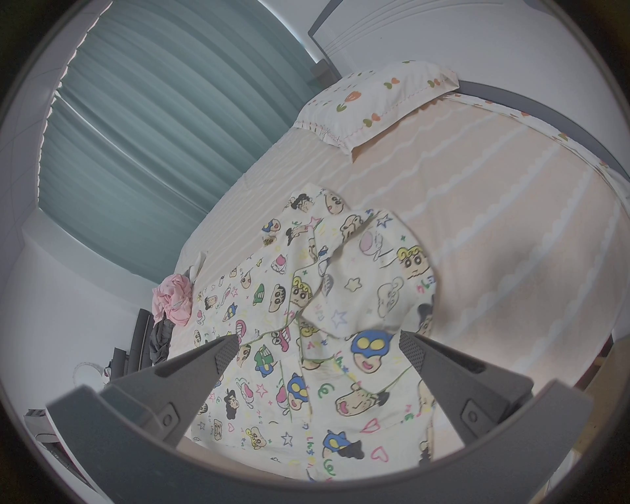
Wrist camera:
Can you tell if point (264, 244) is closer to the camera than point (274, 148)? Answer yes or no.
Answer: Yes.
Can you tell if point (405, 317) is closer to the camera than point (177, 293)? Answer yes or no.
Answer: Yes.
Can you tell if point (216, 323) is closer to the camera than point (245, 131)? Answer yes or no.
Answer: Yes.
